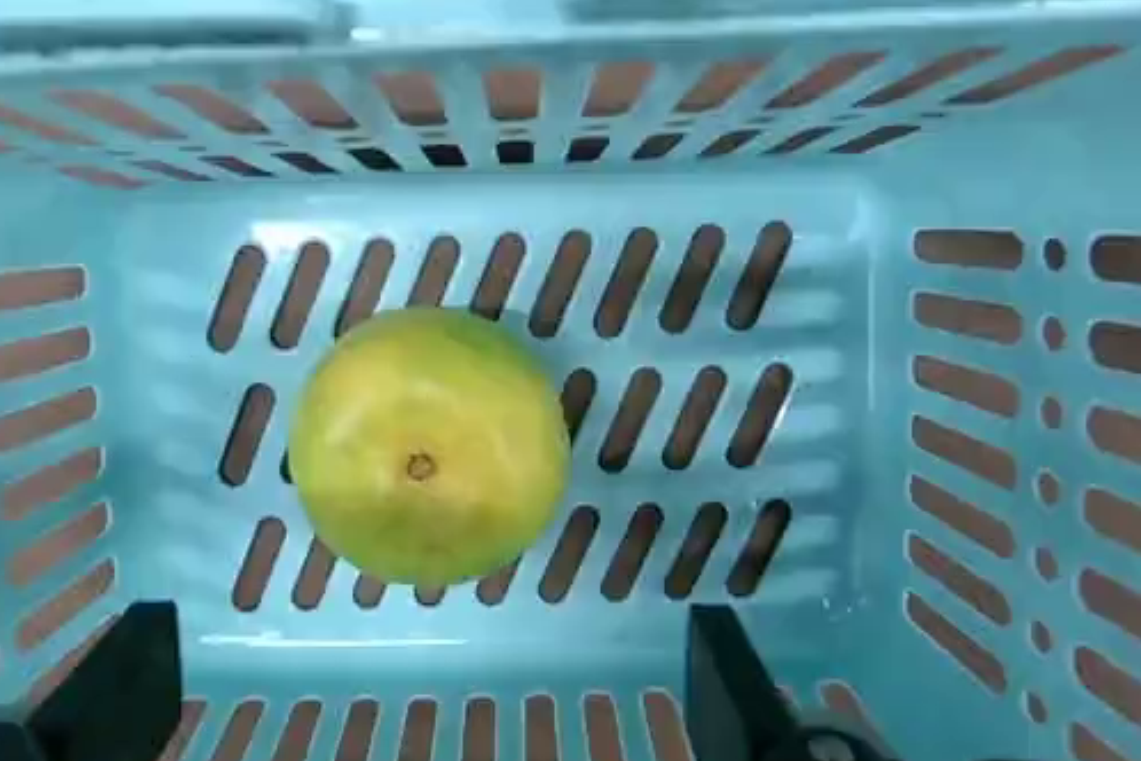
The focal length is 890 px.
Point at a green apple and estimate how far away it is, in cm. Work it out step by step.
Location: (427, 445)
Opposite edges: (289, 445), (569, 445)
Size in pixels = 569 - 289 = 280 px
Real size ~ 7.9 cm
Depth = focal length * real size / size in pixels = 890 * 7.9 / 280 = 25.1 cm
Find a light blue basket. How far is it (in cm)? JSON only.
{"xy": [534, 99], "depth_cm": 17.3}
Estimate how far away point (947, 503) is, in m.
0.259
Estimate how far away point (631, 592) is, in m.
0.310
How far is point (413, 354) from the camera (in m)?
0.244
